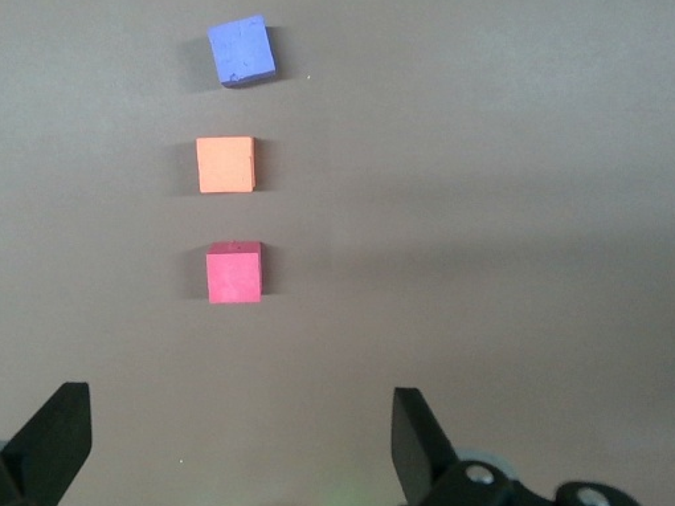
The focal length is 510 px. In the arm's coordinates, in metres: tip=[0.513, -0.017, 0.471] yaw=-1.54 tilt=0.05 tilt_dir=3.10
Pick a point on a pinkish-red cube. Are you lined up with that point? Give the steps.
Pinkish-red cube: pixel (233, 262)
Going straight down, the gripper lands at: (267, 221)
Offset right in the picture ≈ -0.039 m
Offset up in the picture ≈ -0.040 m
Picture right, in the arm's axes = (cos(yaw), sin(yaw)) = (cos(-1.54), sin(-1.54)) = (0.031, -1.000)
Picture up, in the arm's axes = (-sin(yaw), cos(yaw)) = (1.000, 0.031)
Move = offset right × picture right + offset up × picture up = -0.039 × (0.031, -1.000) + (-0.040) × (1.000, 0.031) = (-0.041, 0.038) m
New position = tip + move = (0.513, -0.017) + (-0.041, 0.038) = (0.472, 0.021) m
Distance to move = √((-0.041)² + 0.038²) = 0.056 m
Lined up (within 0.02 m)? 0.056 ≥ 0.02, so no
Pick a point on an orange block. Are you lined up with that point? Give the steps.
Orange block: pixel (224, 158)
Going straight down, the gripper lands at: (267, 221)
Offset right in the picture ≈ -0.045 m
Offset up in the picture ≈ 0.079 m
Picture right, in the arm's axes = (cos(yaw), sin(yaw)) = (cos(-1.54), sin(-1.54)) = (0.031, -1.000)
Picture up, in the arm's axes = (-sin(yaw), cos(yaw)) = (1.000, 0.031)
Move = offset right × picture right + offset up × picture up = -0.045 × (0.031, -1.000) + 0.079 × (1.000, 0.031) = (0.078, 0.047) m
New position = tip + move = (0.513, -0.017) + (0.078, 0.047) = (0.591, 0.030) m
Distance to move = √(0.078² + 0.047²) = 0.091 m
Lined up (within 0.02 m)? 0.091 ≥ 0.02, so no
